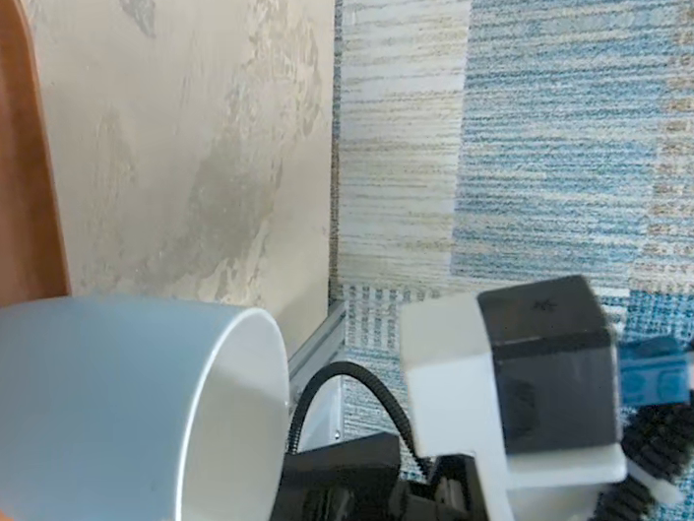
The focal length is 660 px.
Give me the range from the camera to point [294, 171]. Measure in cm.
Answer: 53.6 cm
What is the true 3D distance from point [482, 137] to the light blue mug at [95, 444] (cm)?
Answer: 54.1 cm
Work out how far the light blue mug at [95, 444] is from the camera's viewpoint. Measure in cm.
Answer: 16.5 cm
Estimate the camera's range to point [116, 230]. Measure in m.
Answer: 0.301 m
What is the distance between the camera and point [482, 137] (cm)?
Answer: 65.6 cm
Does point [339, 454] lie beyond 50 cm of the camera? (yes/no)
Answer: No
